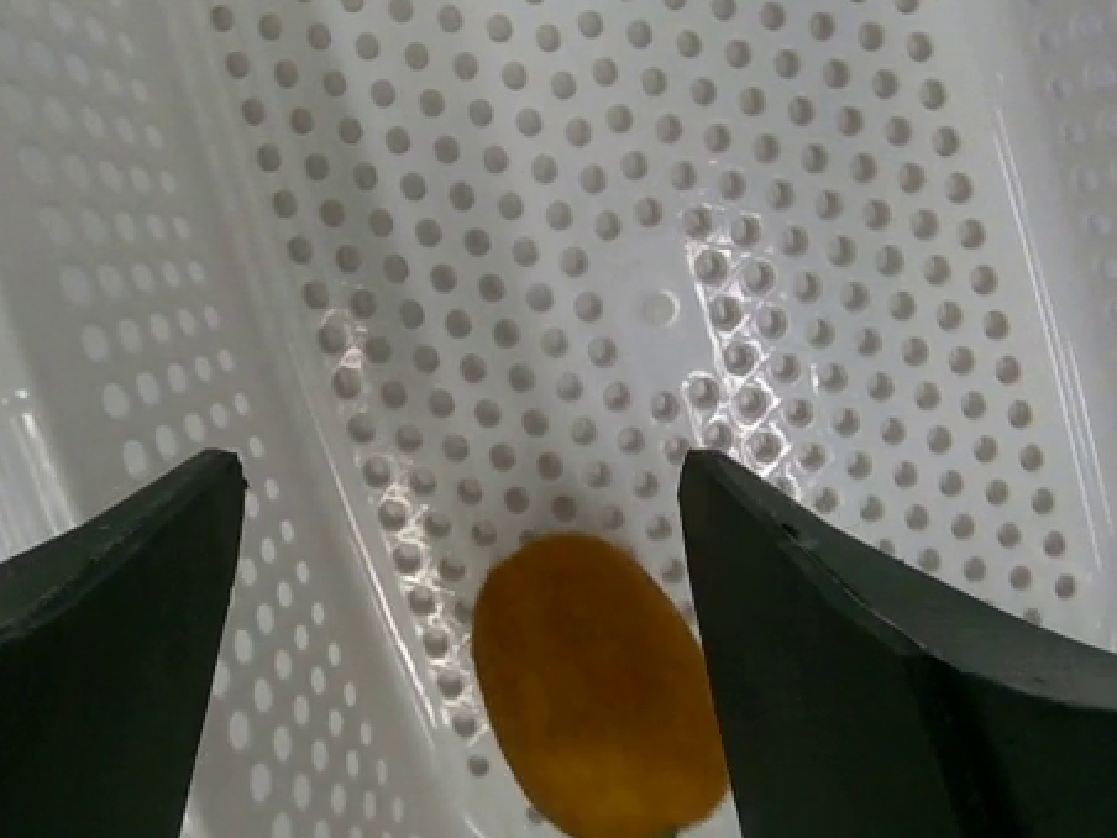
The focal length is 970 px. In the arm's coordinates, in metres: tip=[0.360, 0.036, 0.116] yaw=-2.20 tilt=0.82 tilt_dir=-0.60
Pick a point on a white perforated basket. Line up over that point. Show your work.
White perforated basket: at (460, 129)
Going straight down, the gripper lands at: (476, 396)
Offset right in the picture ≈ -0.005 m
Offset up in the picture ≈ 0.066 m
Picture right, in the arm's axes = (cos(yaw), sin(yaw)) = (cos(-2.20), sin(-2.20)) = (-0.589, -0.808)
Picture up, in the arm's axes = (-sin(yaw), cos(yaw)) = (0.808, -0.589)
Move = offset right × picture right + offset up × picture up = -0.005 × (-0.589, -0.808) + 0.066 × (0.808, -0.589) = (0.056, -0.035) m
New position = tip + move = (0.360, 0.036) + (0.056, -0.035) = (0.416, 0.001) m
Distance to move = √(0.056² + (-0.035)²) = 0.066 m
Lined up to begin with (within 0.02 m)? 0.066 ≥ 0.02, so no
